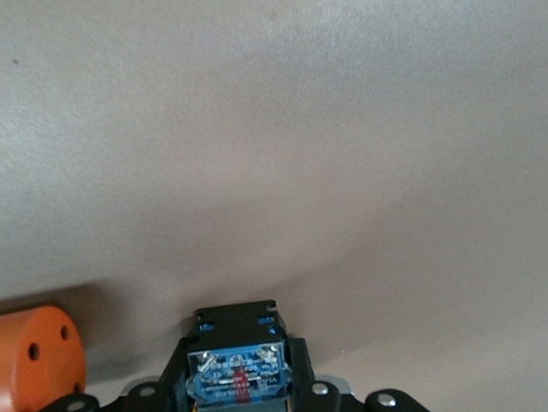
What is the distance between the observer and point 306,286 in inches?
6.11

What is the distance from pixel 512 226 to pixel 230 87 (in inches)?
5.13

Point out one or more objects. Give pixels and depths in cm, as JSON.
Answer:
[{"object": "orange cylinder", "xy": [16, 373], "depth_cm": 11.2}]

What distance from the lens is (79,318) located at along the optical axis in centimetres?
14.6

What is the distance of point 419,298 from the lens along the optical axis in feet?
0.537

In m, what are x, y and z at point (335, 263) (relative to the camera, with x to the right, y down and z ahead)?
(0.025, 0.023, 0.154)

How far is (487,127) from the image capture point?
0.149 m

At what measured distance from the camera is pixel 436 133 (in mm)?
147

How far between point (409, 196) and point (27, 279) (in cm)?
15.1

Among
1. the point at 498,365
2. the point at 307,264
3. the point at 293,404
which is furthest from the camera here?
the point at 498,365

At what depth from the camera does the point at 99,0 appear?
0.396 ft

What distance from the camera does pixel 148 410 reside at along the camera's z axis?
0.103 m

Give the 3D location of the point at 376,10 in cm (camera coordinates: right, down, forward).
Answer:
(3.6, -6.8, 13.3)

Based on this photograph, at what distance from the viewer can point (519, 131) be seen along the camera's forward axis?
0.151 meters

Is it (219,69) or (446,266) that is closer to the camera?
(219,69)

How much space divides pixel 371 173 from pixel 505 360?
117 millimetres

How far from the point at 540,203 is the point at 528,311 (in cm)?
5.2

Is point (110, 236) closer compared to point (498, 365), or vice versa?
point (110, 236)
